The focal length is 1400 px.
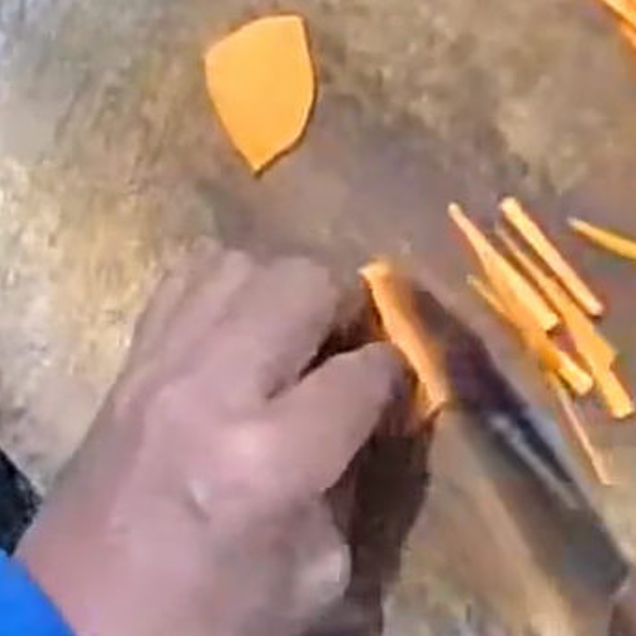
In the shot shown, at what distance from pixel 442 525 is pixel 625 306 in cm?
8.9

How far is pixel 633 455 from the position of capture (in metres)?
0.430

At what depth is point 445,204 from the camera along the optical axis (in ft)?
1.431

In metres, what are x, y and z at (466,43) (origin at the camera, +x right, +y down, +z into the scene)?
(0.047, -0.088, 0.446)

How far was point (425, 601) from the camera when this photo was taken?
42.0 cm

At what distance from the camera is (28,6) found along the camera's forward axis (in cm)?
43.8

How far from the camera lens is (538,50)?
448 mm

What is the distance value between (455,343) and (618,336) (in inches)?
2.00

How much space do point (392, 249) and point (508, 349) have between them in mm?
47

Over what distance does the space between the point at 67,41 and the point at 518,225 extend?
0.153 meters

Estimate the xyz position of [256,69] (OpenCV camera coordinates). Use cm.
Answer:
(-1.9, -7.8, 43.3)

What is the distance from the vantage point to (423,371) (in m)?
0.428

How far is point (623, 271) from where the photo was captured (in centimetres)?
43.9

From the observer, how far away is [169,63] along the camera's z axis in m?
0.438

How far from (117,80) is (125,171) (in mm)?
29

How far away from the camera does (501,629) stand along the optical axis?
42.0 centimetres

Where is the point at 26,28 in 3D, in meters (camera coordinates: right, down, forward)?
(-0.092, -0.092, 0.437)

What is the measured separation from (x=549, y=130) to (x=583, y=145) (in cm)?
1.1
